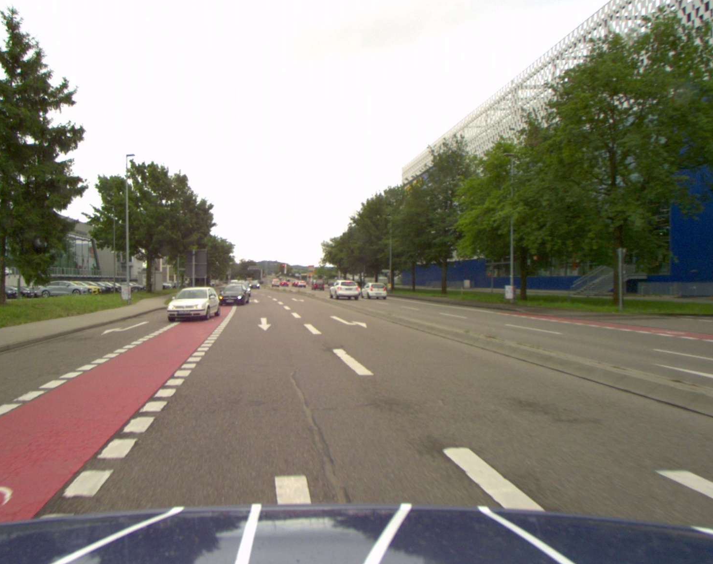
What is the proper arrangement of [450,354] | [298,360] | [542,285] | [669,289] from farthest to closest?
1. [542,285]
2. [669,289]
3. [450,354]
4. [298,360]

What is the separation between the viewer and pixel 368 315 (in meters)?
20.5

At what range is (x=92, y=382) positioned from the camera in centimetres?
682

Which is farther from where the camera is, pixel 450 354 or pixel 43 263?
pixel 43 263

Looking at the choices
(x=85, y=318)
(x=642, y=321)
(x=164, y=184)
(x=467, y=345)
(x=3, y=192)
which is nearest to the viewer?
(x=467, y=345)

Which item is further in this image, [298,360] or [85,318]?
[85,318]

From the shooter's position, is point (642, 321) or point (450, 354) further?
point (642, 321)

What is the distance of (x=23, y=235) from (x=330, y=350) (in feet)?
50.9

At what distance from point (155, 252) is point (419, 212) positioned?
2968 centimetres

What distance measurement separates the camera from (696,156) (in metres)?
28.7

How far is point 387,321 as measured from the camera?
17.5 metres

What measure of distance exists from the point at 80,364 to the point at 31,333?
6.39m

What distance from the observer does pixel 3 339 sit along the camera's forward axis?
1096 cm

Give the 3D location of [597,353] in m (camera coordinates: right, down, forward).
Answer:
(5.21, 1.62, 11.54)

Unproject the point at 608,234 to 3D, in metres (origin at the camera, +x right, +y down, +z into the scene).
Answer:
(15.41, -3.05, 32.86)

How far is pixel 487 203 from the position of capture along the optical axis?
36.7 metres

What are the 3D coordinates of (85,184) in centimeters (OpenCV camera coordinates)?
(-1241, -451, 1807)

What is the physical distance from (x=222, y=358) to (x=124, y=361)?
7.10 ft

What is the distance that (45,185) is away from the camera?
679 inches

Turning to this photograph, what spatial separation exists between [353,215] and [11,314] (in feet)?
224

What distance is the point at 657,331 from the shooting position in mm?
18629

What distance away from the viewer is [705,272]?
42.1 m

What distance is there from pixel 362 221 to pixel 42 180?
56794 mm
